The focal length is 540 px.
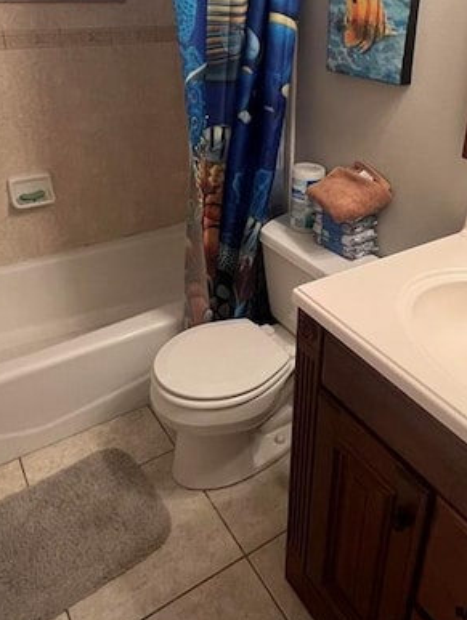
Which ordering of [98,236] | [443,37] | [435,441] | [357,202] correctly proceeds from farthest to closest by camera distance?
1. [98,236]
2. [357,202]
3. [443,37]
4. [435,441]

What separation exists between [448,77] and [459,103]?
0.07 meters

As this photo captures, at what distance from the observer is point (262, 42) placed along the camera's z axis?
59.2 inches

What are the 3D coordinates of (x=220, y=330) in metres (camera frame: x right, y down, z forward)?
(-0.03, 0.04, 1.67)

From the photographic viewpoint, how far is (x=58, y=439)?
1.92 m

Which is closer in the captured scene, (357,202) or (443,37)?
(443,37)

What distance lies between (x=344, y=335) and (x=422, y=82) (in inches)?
28.7

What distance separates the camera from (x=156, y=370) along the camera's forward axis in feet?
5.06

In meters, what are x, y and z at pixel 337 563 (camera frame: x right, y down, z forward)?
(0.23, 0.51, 1.23)

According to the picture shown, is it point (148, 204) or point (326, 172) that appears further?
point (148, 204)

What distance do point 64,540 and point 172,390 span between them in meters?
0.52

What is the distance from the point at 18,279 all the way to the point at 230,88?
1.20 meters

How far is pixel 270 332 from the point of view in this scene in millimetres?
1724

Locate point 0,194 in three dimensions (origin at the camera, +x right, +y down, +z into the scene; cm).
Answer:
(-87, -46, 208)

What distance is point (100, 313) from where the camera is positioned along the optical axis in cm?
244

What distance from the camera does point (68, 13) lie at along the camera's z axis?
6.12 feet

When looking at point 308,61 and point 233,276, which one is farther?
point 233,276

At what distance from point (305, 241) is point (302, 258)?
0.30ft

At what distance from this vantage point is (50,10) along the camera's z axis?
6.02ft

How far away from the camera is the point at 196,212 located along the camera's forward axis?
5.52ft

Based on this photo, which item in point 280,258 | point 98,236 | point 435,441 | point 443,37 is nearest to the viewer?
point 435,441

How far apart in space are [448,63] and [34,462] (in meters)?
1.67

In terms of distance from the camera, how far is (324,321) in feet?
3.17
